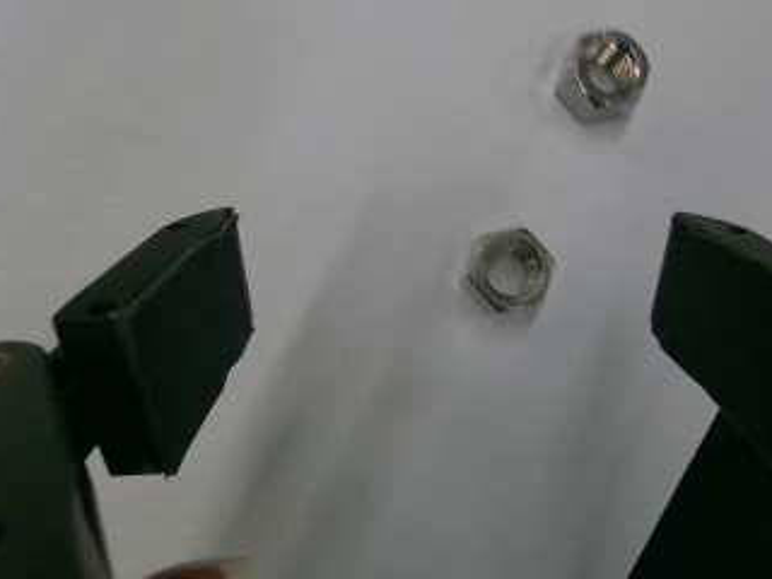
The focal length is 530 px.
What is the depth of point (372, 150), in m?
0.144
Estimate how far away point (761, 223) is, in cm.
15.3
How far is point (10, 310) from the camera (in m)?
0.133
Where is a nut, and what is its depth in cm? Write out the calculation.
Pixel: (604, 75)
Edge pixels: (567, 60), (638, 95)
Size in the image = √((638 - 567)² + (95 - 60)²) = 79 px
True size ≈ 2.1 cm
Distance from the camera = focal length · true size / size in the image = 530 · 2.1 / 79 = 14.1 cm
